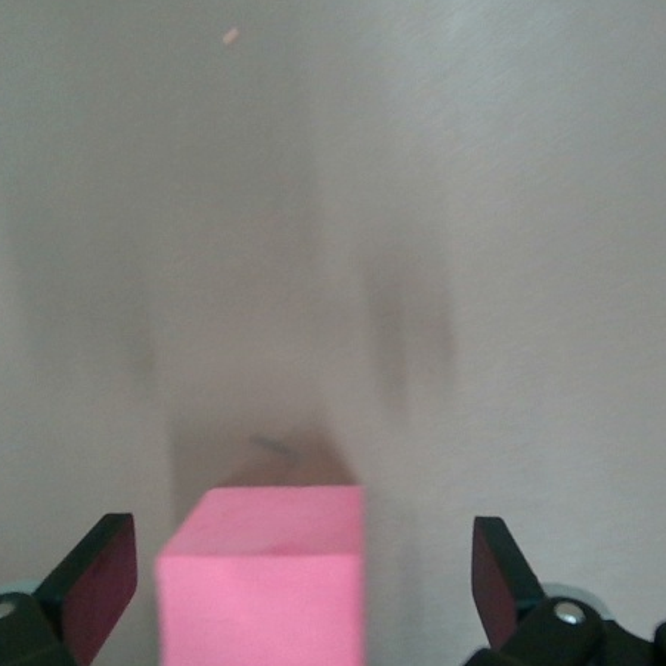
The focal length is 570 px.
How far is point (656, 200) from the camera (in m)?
0.206
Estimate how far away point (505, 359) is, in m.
0.213
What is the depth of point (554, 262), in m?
0.210
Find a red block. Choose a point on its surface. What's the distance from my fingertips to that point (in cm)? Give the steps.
Where the fingertips would meet: at (303, 549), depth: about 16.4 cm
Red block: at (262, 586), depth: about 16.5 cm
Forward = object depth - fingertip depth = 16.5 - 16.4 = 0.1 cm
Right of the fingertips: about -1.2 cm
Down from the fingertips: about 1.2 cm
Straight-line distance = sqrt(forward^2 + right^2 + down^2) = sqrt(0.1^2 + (-1.2)^2 + 1.2^2) = 1.7 cm
